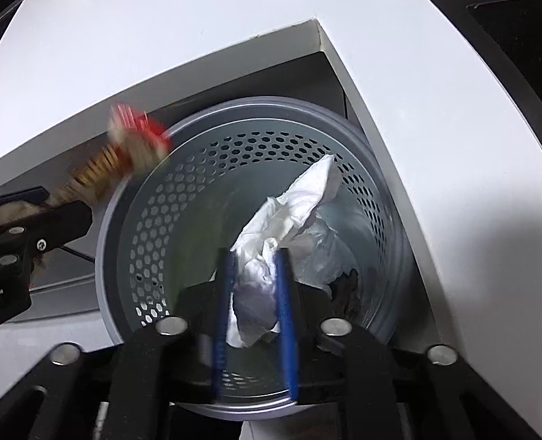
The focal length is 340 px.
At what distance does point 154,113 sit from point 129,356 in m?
0.263

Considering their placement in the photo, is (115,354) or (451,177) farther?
(451,177)

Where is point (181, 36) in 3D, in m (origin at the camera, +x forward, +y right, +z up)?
(0.253, -0.075, 0.154)

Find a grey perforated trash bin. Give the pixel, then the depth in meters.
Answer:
(150, 226), 0.337 meters

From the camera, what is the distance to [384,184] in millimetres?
234

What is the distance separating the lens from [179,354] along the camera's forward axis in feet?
0.240

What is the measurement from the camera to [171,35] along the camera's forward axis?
0.257 metres

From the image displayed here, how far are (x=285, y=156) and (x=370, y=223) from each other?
0.110 m

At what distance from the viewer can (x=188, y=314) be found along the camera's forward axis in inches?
3.48

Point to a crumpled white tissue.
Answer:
[279, 226]

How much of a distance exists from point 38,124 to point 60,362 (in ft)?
0.976

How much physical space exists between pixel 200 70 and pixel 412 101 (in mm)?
163

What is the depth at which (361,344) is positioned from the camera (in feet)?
0.244

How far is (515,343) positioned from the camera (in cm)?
12.6

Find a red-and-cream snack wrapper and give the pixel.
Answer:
[122, 153]

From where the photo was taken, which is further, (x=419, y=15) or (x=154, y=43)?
(x=154, y=43)

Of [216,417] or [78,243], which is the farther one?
[78,243]

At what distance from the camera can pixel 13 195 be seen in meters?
0.147

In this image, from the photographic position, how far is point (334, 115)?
0.861 feet

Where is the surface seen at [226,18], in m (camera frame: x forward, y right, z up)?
(0.248, -0.036, 0.167)
